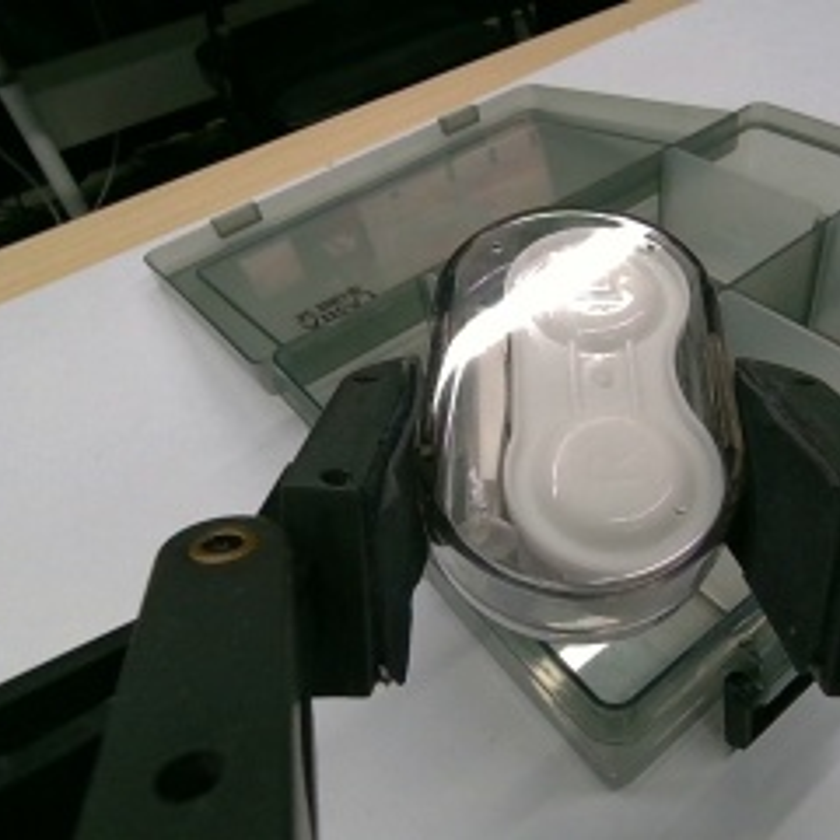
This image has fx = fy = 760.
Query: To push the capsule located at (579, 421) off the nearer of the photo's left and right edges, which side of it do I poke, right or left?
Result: Left.
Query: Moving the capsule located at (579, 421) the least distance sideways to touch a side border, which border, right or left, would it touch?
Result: Right.
